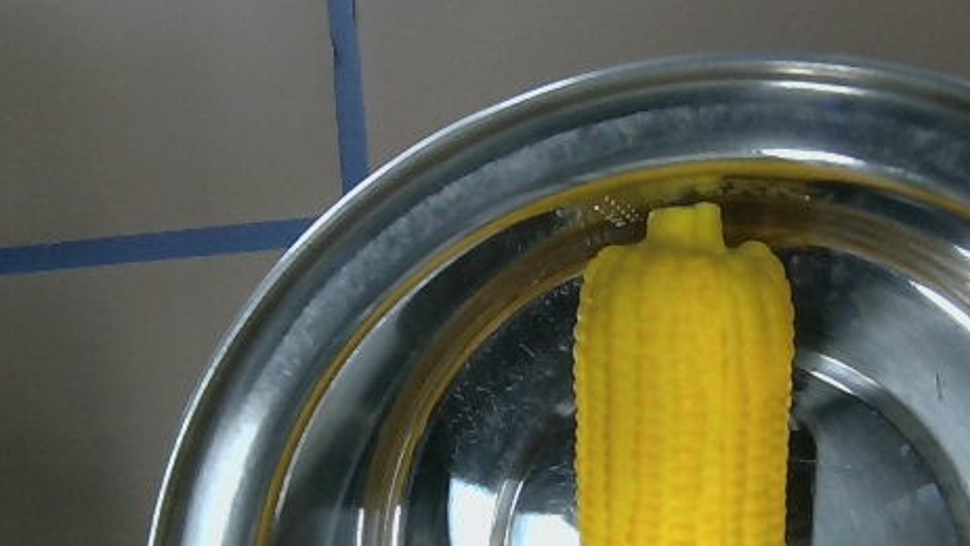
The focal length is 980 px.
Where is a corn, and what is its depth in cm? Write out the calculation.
Location: (683, 358)
Opposite edges: (582, 543), (782, 543)
Size in the image = 782 - 582 = 200 px
Physical size ≈ 4.8 cm
Distance = focal length × physical size / size in the image = 980 × 4.8 / 200 = 23.5 cm
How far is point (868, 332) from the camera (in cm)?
25.4
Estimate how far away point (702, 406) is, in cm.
22.5
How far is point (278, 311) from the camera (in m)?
0.202
